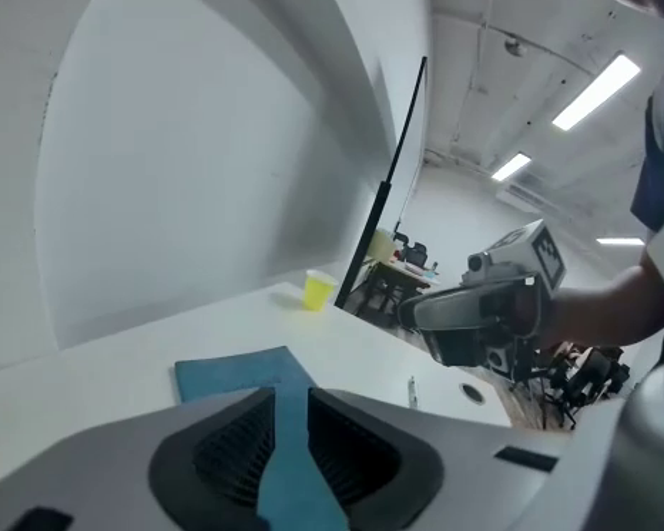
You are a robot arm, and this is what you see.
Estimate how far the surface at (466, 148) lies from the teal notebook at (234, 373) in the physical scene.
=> 536.1 cm
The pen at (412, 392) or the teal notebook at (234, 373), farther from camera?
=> the pen
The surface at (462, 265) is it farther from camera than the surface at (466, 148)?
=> yes
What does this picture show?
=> A wrist-camera view of a white table with a yellow cup and a flat teal item on it, dark gripper jaws in front, and a person's arm with a handheld device on the right in an office-like room.
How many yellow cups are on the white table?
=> One
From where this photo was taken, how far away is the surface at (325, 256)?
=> 145.3 cm
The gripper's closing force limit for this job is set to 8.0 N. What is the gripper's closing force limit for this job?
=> 8.0 N
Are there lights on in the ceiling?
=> Yes, they are on
